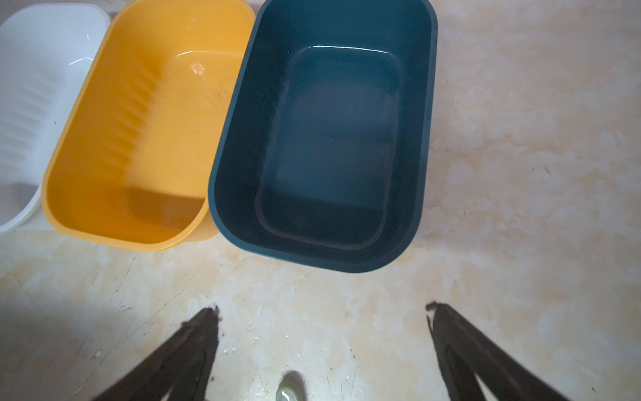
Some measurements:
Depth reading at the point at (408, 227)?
The camera is 15.9 centimeters from the point at (408, 227).
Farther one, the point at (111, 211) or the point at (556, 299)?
The point at (111, 211) is farther.
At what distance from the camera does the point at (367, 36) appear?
Roughly 25.6 centimeters from the viewpoint.
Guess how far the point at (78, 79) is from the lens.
32.0 centimeters from the camera.
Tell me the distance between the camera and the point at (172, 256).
The camera is 24.6 centimeters from the point at (172, 256).
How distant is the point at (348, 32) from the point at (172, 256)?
The distance is about 30.5 centimeters.
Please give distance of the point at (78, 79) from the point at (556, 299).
Roughly 61.2 centimeters in a straight line.
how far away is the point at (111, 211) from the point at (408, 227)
About 30.0 centimeters, straight-line.
